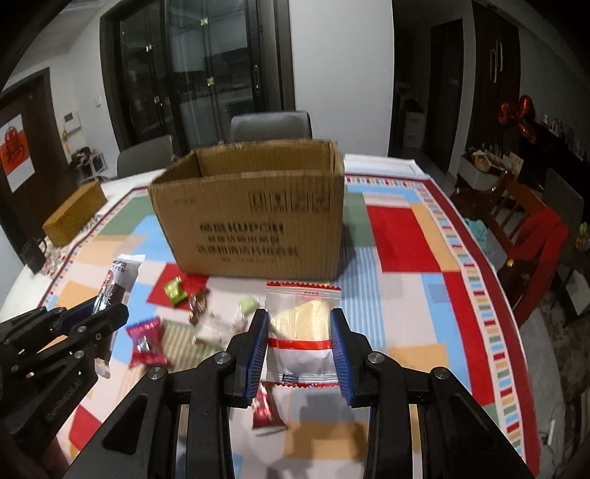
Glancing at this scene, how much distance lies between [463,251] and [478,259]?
3.3cm

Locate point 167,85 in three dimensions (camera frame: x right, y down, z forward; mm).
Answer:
(-980, -1263, 1136)

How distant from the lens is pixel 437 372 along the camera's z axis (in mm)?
63

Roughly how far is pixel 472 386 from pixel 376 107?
1.42 meters

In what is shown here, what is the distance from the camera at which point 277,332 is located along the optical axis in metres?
0.11

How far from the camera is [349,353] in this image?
80 millimetres

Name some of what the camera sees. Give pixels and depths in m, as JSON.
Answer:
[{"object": "red packet", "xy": [267, 409], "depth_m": 0.174}, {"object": "pink packet", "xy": [146, 343], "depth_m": 0.214}]

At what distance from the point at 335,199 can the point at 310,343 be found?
15.0 centimetres

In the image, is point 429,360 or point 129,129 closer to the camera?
point 429,360

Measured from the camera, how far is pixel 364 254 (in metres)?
0.34

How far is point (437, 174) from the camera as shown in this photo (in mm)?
2268

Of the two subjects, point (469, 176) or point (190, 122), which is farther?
point (469, 176)

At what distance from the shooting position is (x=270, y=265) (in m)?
0.29

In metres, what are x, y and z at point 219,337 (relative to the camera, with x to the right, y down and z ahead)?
(-0.084, 0.090, 0.222)

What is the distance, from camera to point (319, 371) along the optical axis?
0.346 ft

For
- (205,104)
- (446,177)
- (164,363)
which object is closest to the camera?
(164,363)

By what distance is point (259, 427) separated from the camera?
0.17m

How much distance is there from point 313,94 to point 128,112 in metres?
1.60
